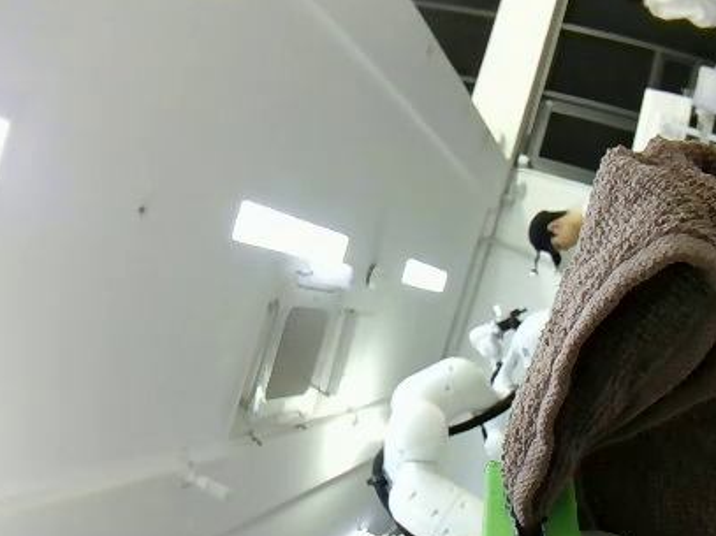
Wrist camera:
Q1. Does pixel [370, 30] lie beyond 2 metres of the camera?
A1. Yep.

Q2. What is the depth value of pixel [711, 88] (meters)? Roughly is fine.
A2. 4.1 metres.

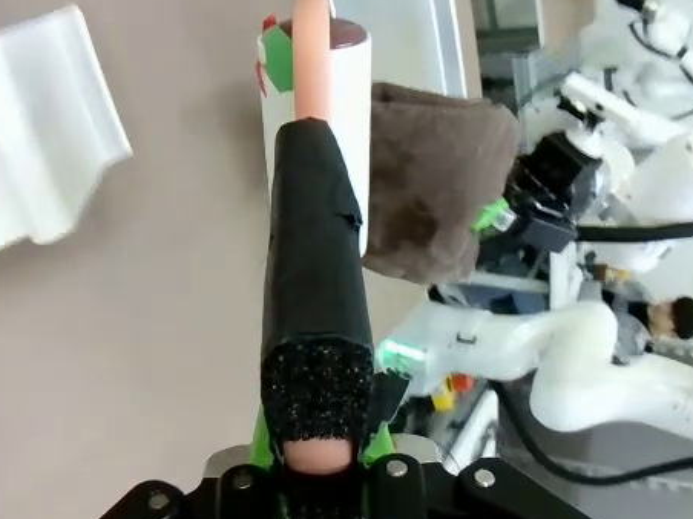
Q3. Does pixel [448, 153] lie beyond 0.5 metres of the camera?
A3. Nope.

Q4. What is the depth value of pixel [592, 375] (meters)? Roughly is fine.
A4. 0.8 metres.

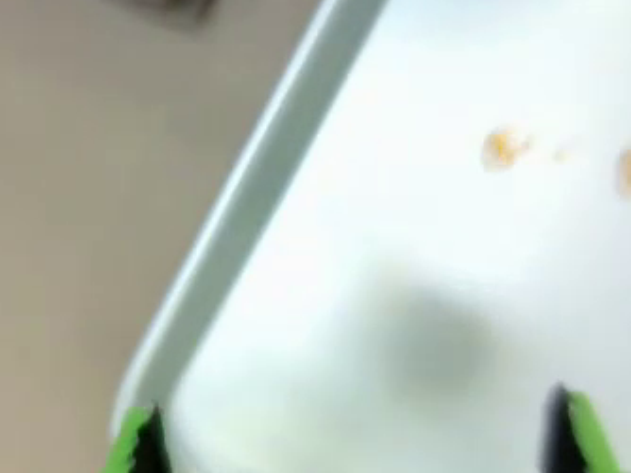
Q5. Does pixel [382, 16] lie beyond 0.6 metres of the camera?
A5. Nope.

